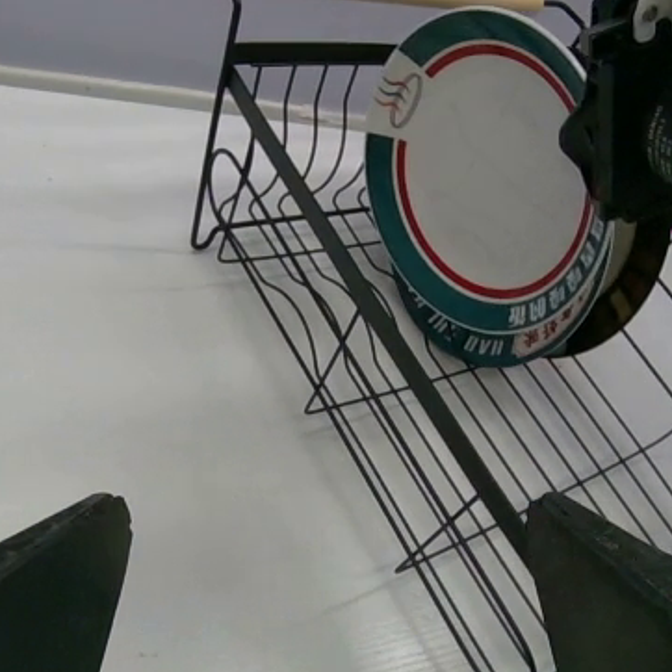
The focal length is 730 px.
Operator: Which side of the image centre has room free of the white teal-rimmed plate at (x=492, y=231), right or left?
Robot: Left.
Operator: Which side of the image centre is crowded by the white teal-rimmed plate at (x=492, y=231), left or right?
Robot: Right.
